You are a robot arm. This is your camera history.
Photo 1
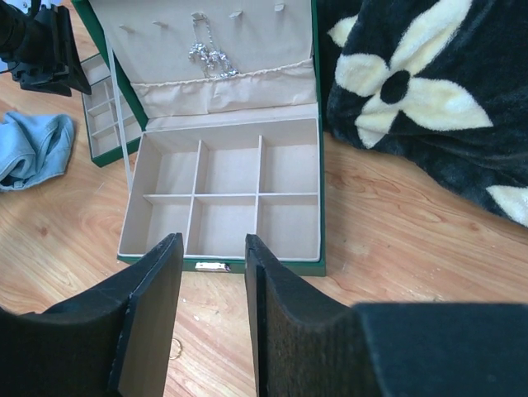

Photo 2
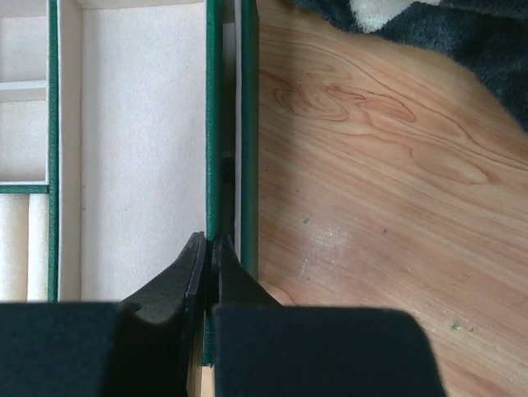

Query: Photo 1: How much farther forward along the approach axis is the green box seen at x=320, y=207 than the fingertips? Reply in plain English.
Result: Around 0.140 meters forward.
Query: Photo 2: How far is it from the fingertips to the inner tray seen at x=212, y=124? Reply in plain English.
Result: Looks like 0.049 meters.
